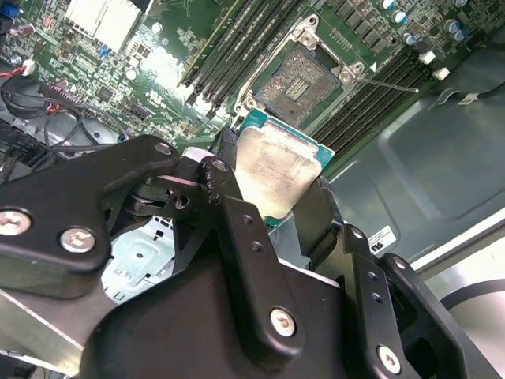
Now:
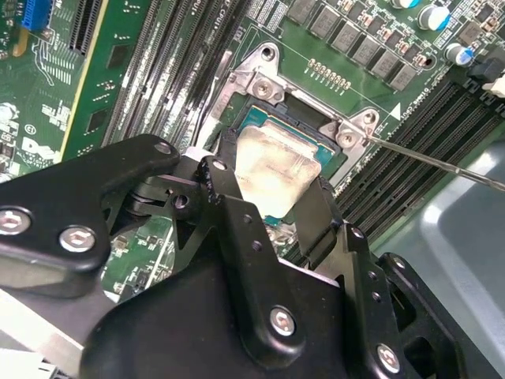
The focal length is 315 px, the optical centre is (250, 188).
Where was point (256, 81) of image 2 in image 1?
[303, 35]
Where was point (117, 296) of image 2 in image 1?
hidden
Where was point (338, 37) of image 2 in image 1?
[350, 18]
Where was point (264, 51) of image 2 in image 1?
[310, 19]
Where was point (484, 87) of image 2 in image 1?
[418, 58]
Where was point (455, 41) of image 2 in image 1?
[407, 31]
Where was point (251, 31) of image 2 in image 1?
[306, 7]
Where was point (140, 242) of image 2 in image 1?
[205, 130]
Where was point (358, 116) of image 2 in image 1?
[353, 65]
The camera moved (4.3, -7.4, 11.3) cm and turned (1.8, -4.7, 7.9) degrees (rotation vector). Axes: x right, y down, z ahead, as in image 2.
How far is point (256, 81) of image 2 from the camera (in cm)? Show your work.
Same point in image 1: (303, 35)
Lens distortion: small
With the camera's turn undone = (303, 35) rotated by (-1.8, 4.7, -7.9) degrees = (308, 37)
Parallax in x = 308 − 256 = 52 px
Pixels from centre = 308 − 250 = 58 px
Depth = (focal length × move right − pixels from centre × move ahead) ÷ parallax = (315 × 4.3 − 58 × 11.3) ÷ 52 = (1354.5 − 655.4) ÷ 52 = 699.1 ÷ 52 = 13.4 cm
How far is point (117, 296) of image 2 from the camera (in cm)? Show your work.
Same point in image 1: hidden, so can't triangulate
Estimated depth ≈ 22.1 cm
